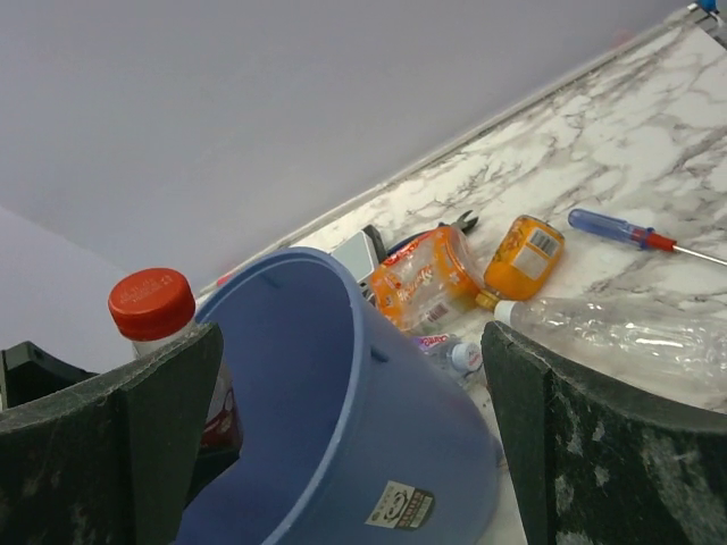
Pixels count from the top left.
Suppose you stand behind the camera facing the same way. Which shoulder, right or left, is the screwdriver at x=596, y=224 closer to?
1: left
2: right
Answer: 2: right
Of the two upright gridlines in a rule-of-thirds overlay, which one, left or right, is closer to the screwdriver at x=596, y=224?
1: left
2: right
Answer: 2: right
